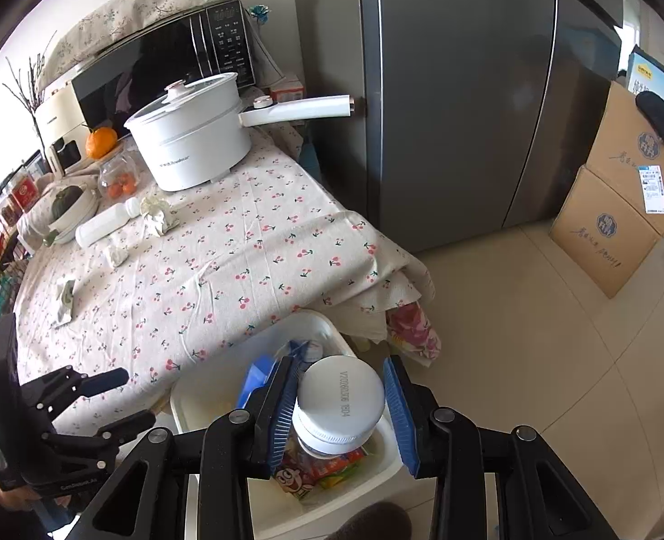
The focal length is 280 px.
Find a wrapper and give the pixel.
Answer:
(65, 300)

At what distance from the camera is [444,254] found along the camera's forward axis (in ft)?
2.328

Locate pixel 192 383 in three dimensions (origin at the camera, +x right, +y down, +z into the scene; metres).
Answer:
(-0.176, 0.137, 0.297)

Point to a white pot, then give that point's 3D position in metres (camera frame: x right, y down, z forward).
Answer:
(195, 131), at (-0.226, -0.232, 0.384)

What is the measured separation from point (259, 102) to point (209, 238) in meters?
0.258

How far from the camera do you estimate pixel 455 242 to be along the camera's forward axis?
2.401 feet

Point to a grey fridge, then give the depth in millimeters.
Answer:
(467,108), 406 millimeters

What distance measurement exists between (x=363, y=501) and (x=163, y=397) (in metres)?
0.380

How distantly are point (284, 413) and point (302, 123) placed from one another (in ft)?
2.660

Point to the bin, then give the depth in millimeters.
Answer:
[322,327], 328 millimeters

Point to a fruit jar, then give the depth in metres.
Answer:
(117, 177), 0.485 metres

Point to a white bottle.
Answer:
[106,224]

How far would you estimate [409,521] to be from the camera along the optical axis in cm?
31.8

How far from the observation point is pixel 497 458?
0.181 feet

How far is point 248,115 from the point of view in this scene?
0.431 m

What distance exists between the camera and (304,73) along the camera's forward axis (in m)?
0.756

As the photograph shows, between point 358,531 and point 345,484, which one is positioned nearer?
point 358,531

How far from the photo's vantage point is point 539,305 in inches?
22.96

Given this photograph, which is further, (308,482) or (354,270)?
(308,482)

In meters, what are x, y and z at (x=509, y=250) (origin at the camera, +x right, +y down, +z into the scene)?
(0.519, -0.067, 0.705)

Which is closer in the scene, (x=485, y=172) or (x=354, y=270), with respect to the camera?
(x=354, y=270)

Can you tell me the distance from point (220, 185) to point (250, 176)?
59mm

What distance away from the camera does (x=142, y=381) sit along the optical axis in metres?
0.238
